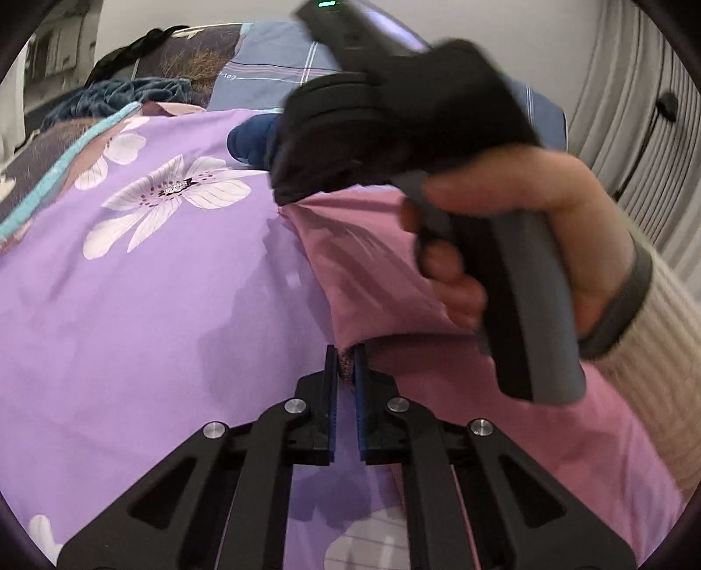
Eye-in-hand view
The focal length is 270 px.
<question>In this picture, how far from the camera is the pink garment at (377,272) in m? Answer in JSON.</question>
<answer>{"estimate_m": 0.170}</answer>
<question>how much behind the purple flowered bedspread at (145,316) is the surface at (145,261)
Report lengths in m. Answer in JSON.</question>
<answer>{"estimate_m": 0.033}</answer>
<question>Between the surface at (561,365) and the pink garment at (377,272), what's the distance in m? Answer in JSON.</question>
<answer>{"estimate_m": 0.120}</answer>
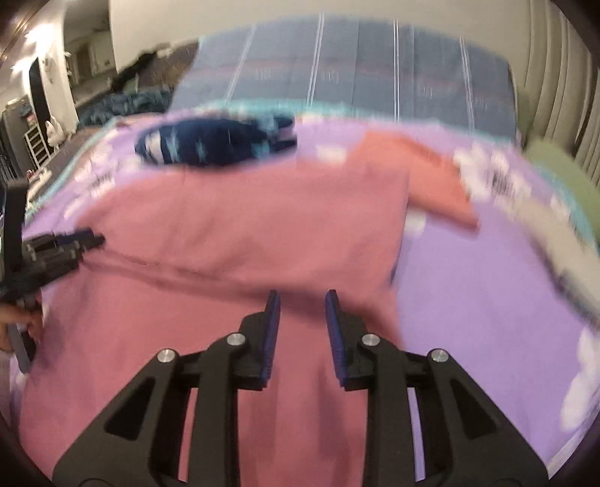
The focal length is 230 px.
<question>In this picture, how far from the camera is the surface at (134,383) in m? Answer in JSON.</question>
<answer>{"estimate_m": 0.051}</answer>
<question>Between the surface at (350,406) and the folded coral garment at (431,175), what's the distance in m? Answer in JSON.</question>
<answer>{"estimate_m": 0.308}</answer>
